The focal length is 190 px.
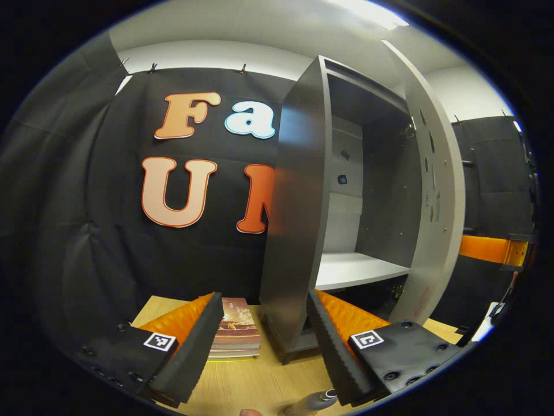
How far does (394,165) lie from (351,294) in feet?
1.86

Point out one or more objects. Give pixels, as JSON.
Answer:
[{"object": "table", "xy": [251, 381]}]

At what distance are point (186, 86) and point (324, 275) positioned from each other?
3.471 feet

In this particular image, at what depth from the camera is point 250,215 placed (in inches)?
27.60

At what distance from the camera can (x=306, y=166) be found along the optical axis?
372 mm

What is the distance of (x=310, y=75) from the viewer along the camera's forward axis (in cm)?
36.9

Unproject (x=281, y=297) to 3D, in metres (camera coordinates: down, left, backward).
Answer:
(0.247, -0.015, -0.401)

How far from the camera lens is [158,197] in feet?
2.00

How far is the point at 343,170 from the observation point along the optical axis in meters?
0.67

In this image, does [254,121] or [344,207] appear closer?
[344,207]

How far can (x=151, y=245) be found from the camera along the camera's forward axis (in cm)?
60.7

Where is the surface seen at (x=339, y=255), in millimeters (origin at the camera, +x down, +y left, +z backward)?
(184, -218, -592)

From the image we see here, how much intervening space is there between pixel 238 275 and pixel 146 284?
0.42 meters

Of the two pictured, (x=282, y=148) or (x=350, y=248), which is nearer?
(x=282, y=148)

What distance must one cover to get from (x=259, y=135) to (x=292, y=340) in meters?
0.82

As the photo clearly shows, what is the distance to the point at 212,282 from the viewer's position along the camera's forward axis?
66.5cm

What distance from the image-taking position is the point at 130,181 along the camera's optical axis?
585mm
